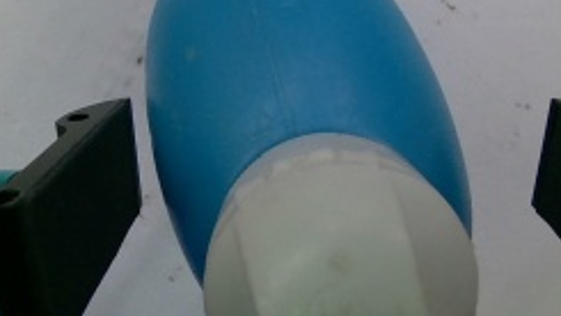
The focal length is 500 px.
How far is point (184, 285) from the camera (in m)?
0.26
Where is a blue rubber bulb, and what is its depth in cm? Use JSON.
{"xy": [287, 60], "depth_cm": 7.2}
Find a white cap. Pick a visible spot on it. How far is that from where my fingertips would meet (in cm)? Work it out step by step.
Where the fingertips would meet: pixel (335, 147), depth ≈ 11.4 cm
White cap: pixel (342, 271), depth ≈ 5.0 cm
Forward = object depth - fingertip depth = 5.0 - 11.4 = -6.4 cm
Right of the fingertips ≈ -0.5 cm
Down from the fingertips ≈ 0.8 cm
Straight-line distance = √(forward² + right² + down²) = √((-6.4)² + (-0.5)² + 0.8²) = 6.5 cm
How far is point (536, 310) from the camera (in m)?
0.27
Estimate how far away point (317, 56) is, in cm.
7.3
